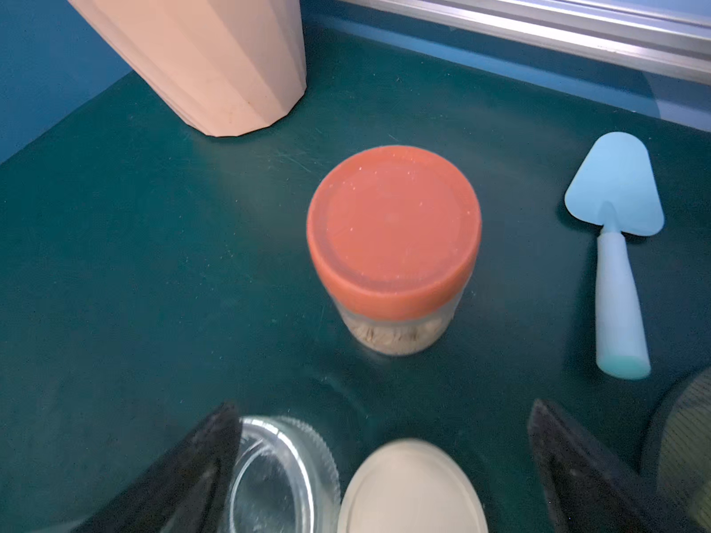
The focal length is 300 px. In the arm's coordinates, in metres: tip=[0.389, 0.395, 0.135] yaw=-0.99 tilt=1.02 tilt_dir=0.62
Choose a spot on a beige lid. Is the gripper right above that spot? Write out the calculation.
Beige lid: pixel (410, 491)
Spot straight below the gripper: (389, 435)
Gap right in the image ≈ 0.012 m
Gap up in the image ≈ -0.026 m
Image right, in the arm's axes = (cos(yaw), sin(yaw)) = (cos(-0.99), sin(-0.99)) = (0.549, -0.836)
Image up, in the arm's axes = (-sin(yaw), cos(yaw)) = (0.836, 0.549)
Move = gap right · image right + gap up · image up = 0.012 · (0.549, -0.836) + (-0.026) · (0.836, 0.549) = (-0.015, -0.024) m
Goal = tip + move = (0.389, 0.395) + (-0.015, -0.024) = (0.374, 0.371) m
Length of the move = √((-0.015)² + (-0.024)²) = 0.028 m
Lined up (within 0.02 m)? 0.028 ≥ 0.02, so no
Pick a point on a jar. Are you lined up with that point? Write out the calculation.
Jar: pixel (393, 224)
Spot straight below the gripper: (389, 435)
Gap right in the image ≈ 0.006 m
Gap up in the image ≈ 0.071 m
Image right, in the arm's axes = (cos(yaw), sin(yaw)) = (cos(-0.99), sin(-0.99)) = (0.549, -0.836)
Image up, in the arm's axes = (-sin(yaw), cos(yaw)) = (0.836, 0.549)
Move = gap right · image right + gap up · image up = 0.006 · (0.549, -0.836) + 0.071 · (0.836, 0.549) = (0.063, 0.034) m
Goal = tip + move = (0.389, 0.395) + (0.063, 0.034) = (0.452, 0.429) m
Length of the move = √(0.063² + 0.034²) = 0.072 m
Lined up (within 0.02 m)? 0.072 ≥ 0.02, so no
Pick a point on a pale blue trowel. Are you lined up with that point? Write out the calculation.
Pale blue trowel: pixel (612, 193)
Spot straight below the gripper: (389, 435)
Gap right in the image ≈ 0.196 m
Gap up in the image ≈ 0.171 m
Image right, in the arm's axes = (cos(yaw), sin(yaw)) = (cos(-0.99), sin(-0.99)) = (0.549, -0.836)
Image up, in the arm's axes = (-sin(yaw), cos(yaw)) = (0.836, 0.549)
Move = gap right · image right + gap up · image up = 0.196 · (0.549, -0.836) + 0.171 · (0.836, 0.549) = (0.251, -0.070) m
Goal = tip + move = (0.389, 0.395) + (0.251, -0.070) = (0.640, 0.325) m
Length of the move = √(0.251² + (-0.070)²) = 0.261 m
Lined up (within 0.02 m)? 0.261 ≥ 0.02, so no
